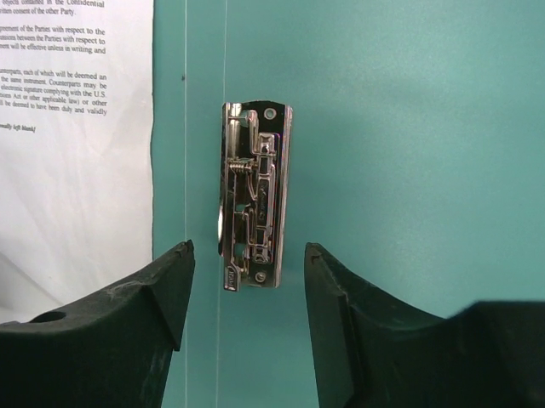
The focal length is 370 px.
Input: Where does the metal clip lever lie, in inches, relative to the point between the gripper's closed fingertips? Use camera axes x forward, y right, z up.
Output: [1.2, 0.1, 2.4]
